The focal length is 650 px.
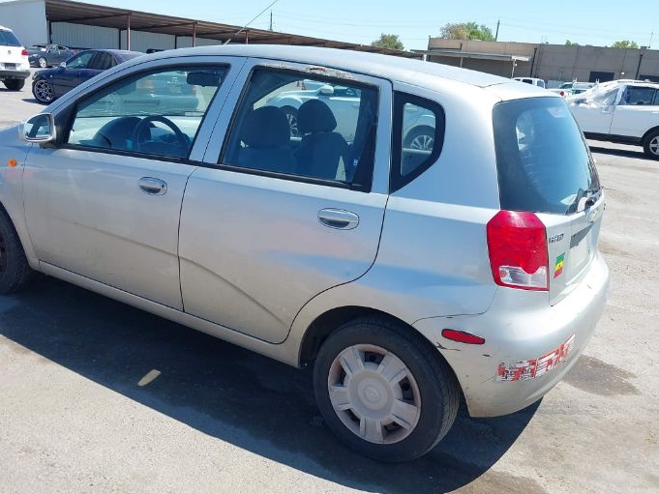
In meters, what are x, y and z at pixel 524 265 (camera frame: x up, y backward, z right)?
(-0.08, -2.73, 0.82)

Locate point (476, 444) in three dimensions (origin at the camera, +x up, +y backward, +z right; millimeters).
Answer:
(-1032, -3374, 768)

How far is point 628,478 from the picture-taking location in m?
3.18

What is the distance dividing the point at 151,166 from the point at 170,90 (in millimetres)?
585

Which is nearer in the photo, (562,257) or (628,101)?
(562,257)

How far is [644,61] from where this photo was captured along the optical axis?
59067 millimetres

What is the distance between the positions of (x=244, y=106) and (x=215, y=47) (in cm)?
46

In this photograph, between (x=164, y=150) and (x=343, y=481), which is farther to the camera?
(x=164, y=150)

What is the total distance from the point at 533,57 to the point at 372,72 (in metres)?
66.0

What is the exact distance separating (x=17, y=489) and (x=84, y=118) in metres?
2.30

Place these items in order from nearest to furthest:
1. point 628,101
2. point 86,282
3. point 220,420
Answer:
point 220,420 → point 86,282 → point 628,101

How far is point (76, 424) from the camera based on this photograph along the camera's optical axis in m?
3.13

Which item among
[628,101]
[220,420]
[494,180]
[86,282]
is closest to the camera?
[494,180]

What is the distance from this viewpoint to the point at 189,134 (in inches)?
142

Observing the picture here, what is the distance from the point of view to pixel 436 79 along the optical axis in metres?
3.03

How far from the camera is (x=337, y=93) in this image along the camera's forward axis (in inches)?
129

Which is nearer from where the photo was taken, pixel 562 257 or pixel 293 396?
pixel 562 257

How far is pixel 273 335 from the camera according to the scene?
3327mm

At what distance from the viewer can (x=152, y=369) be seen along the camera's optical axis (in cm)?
376

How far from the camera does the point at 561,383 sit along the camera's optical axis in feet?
13.5

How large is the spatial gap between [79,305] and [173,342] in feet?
2.91

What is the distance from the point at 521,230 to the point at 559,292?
1.55 ft

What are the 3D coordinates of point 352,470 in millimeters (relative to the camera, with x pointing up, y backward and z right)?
(-1058, -3034, 110)
